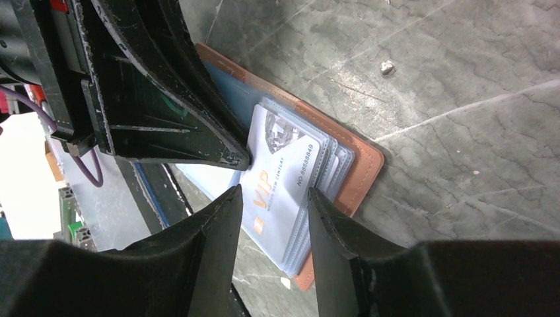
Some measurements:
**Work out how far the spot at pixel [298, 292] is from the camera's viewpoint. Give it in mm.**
Somewhere near 201mm.

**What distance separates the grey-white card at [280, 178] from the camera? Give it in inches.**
The camera is 6.5in from the grey-white card at [280, 178].

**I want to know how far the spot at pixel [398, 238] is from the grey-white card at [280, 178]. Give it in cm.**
About 6.9cm.

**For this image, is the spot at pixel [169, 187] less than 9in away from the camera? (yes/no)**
No

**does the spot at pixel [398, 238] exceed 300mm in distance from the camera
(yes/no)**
No

